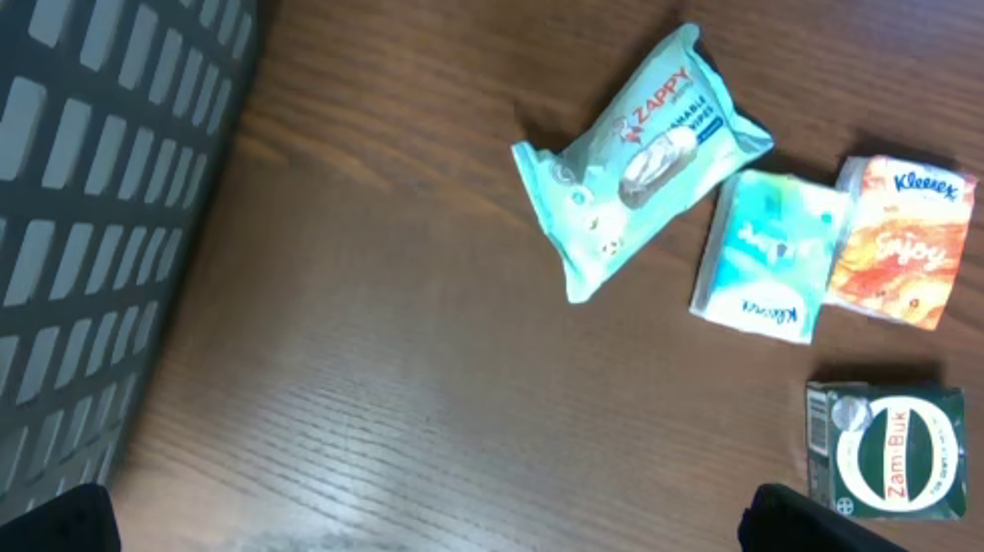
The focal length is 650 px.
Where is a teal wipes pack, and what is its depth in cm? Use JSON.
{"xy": [669, 141], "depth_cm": 29.6}
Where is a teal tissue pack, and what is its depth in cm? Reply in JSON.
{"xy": [782, 213], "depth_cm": 30.2}
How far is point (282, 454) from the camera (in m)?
0.354
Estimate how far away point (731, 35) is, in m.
0.328
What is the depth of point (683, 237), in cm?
33.4
